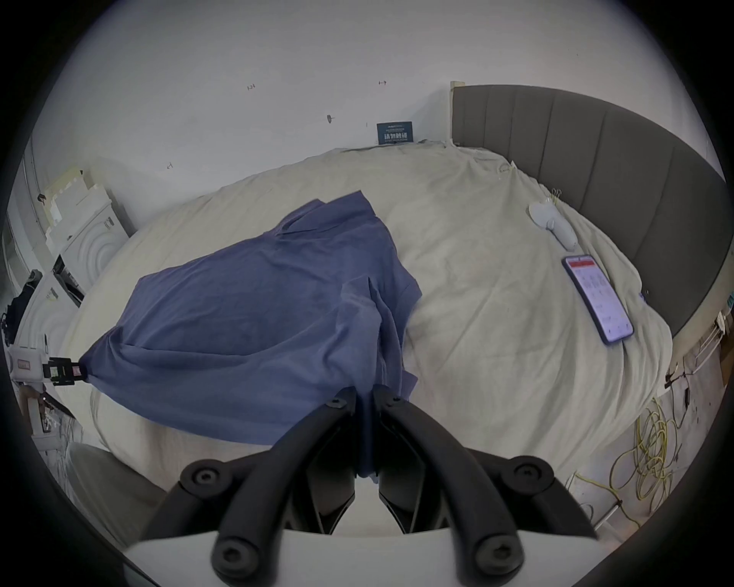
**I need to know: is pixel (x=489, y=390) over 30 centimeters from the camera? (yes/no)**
No.

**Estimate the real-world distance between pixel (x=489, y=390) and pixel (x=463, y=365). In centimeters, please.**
3.7 centimeters.

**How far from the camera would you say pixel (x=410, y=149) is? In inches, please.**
27.7 inches.

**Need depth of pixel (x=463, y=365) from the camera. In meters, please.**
0.197 meters.

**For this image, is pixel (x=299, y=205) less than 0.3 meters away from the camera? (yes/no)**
No.

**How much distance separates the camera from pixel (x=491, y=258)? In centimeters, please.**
28.2 centimeters.

